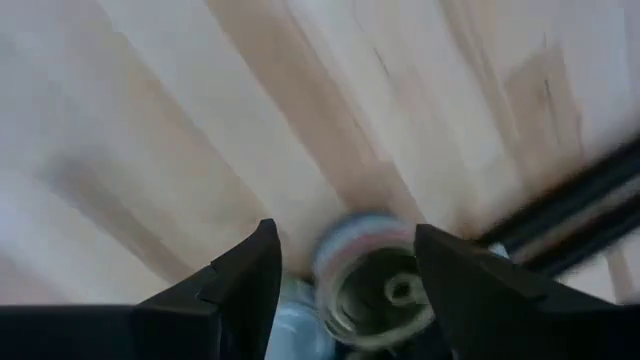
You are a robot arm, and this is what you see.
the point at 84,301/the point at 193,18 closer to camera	the point at 193,18
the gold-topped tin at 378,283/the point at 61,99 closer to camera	the point at 61,99
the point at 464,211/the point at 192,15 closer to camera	the point at 192,15
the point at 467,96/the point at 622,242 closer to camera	the point at 467,96
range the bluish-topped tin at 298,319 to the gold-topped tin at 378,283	0.06 m
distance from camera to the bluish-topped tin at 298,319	0.22 m
